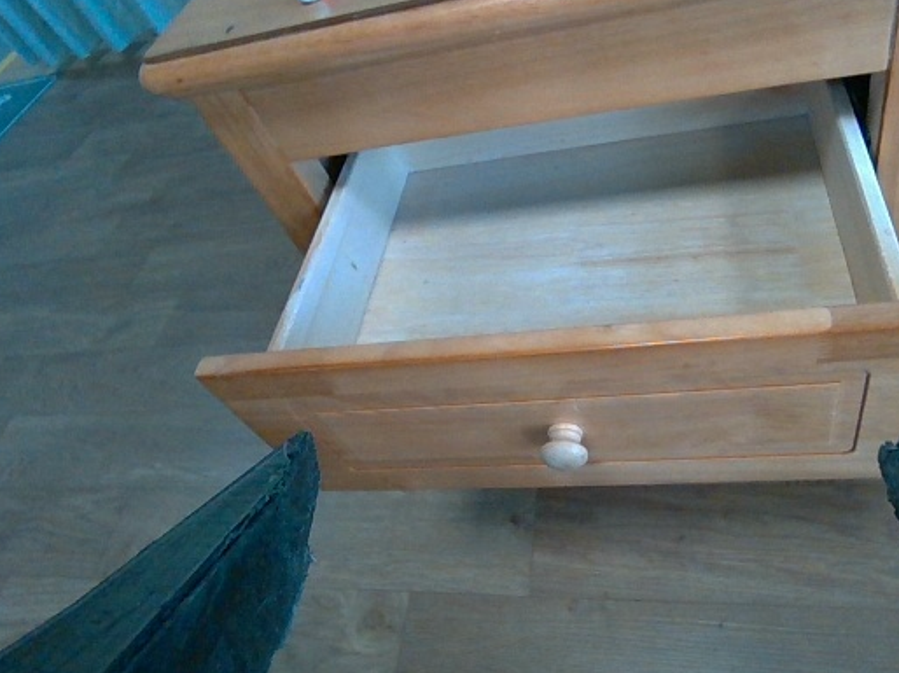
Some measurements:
How big is the gap between the gripper tips and the round knob?
It's 252 millimetres.
Report fingertip-to-drawer at [669, 289] range.
365 millimetres in a straight line.
